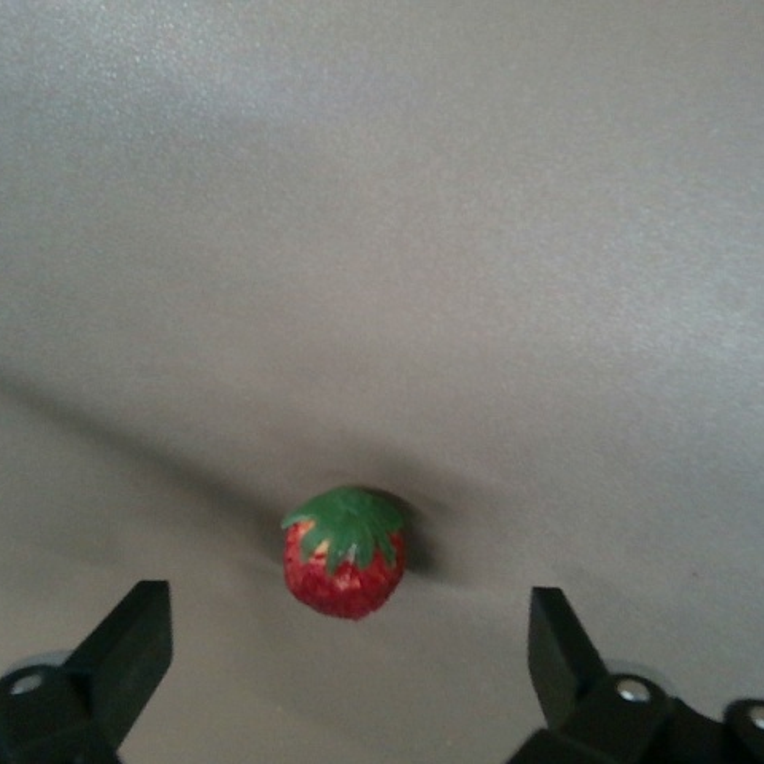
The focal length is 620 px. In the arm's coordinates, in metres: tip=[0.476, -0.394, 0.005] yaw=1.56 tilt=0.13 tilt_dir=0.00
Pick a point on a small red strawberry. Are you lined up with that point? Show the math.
Small red strawberry: pixel (344, 561)
Spot straight below the gripper: (353, 600)
Offset right in the image ~ 0.000 m
Offset up in the image ~ 0.024 m
Image right, in the arm's axes = (cos(yaw), sin(yaw)) = (cos(1.56), sin(1.56)) = (0.011, 1.000)
Image up, in the arm's axes = (-sin(yaw), cos(yaw)) = (-1.000, 0.011)
Move = offset right * image right + offset up * image up = 0.000 * (0.011, 1.000) + 0.024 * (-1.000, 0.011) = (-0.024, 0.000) m
Target = tip + move = (0.476, -0.394) + (-0.024, 0.000) = (0.452, -0.394) m
Length of the move = sqrt((-0.024)**2 + 0.000**2) = 0.024 m
Lined up (within 0.02 m)? 0.024 >= 0.02, so no
